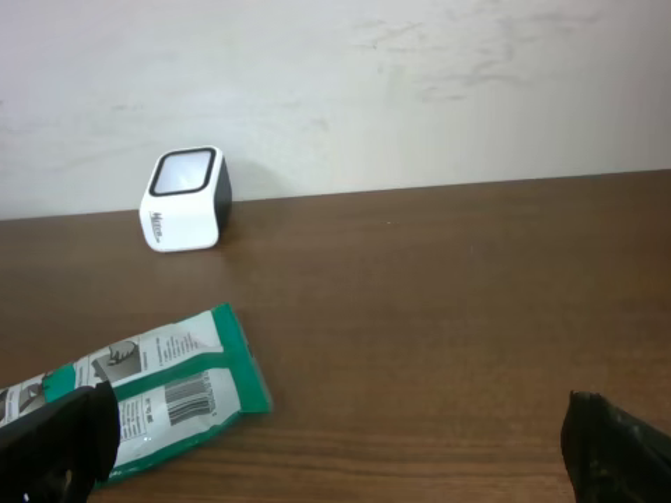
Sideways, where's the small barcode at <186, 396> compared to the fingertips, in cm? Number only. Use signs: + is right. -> -10
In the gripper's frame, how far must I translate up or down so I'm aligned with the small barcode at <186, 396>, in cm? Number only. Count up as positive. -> -15
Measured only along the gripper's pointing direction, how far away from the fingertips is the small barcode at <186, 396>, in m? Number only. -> 0.17
